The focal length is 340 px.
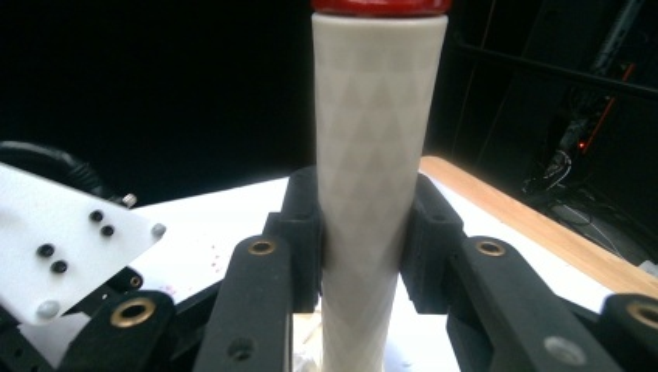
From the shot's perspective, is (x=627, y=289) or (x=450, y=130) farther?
(x=450, y=130)

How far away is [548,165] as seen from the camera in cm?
159.4

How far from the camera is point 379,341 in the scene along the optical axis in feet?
0.366

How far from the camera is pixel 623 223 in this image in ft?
4.868

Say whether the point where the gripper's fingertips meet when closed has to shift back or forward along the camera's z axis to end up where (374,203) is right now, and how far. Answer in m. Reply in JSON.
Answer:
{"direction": "back", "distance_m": 0.035}

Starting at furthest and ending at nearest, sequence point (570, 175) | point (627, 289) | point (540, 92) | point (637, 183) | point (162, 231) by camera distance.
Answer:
point (570, 175), point (637, 183), point (540, 92), point (627, 289), point (162, 231)

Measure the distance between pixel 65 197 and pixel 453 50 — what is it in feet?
4.413

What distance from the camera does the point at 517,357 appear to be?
48 mm

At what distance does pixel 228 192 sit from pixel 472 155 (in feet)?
3.903

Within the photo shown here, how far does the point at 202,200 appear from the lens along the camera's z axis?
1.295ft

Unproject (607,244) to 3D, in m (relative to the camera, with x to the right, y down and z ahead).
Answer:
(1.247, 0.262, 1.495)

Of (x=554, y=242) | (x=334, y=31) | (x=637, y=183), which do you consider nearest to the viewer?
(x=334, y=31)

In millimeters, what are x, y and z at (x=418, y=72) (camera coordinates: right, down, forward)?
(17, -22, 64)

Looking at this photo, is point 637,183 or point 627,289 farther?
point 637,183

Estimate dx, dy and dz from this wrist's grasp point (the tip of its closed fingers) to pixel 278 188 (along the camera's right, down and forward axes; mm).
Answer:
(-72, -3, 319)

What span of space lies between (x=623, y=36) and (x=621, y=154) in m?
0.505

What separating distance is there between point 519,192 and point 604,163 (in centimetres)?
45.0

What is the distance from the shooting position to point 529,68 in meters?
1.048

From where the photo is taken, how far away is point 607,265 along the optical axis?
0.372 metres

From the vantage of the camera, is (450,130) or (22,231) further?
(450,130)

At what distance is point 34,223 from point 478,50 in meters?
1.326

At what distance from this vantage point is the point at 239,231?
35.0 cm

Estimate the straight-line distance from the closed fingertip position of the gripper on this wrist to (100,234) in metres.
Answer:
0.099

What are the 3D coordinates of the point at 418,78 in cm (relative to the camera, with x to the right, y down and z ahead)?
(1.7, -2.1, 6.5)

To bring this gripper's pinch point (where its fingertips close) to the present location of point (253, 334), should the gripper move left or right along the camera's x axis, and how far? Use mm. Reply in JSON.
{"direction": "left", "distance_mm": 20}

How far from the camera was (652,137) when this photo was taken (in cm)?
133.6

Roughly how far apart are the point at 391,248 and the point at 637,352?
4.8cm
